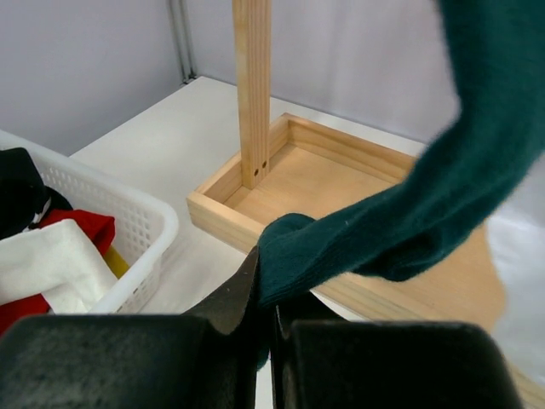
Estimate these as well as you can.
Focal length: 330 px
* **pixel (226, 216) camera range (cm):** 38.8
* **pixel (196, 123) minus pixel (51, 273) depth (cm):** 32.9
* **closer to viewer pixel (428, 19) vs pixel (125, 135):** pixel (428, 19)
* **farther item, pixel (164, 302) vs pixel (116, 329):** pixel (164, 302)
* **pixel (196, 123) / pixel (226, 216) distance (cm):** 29.7
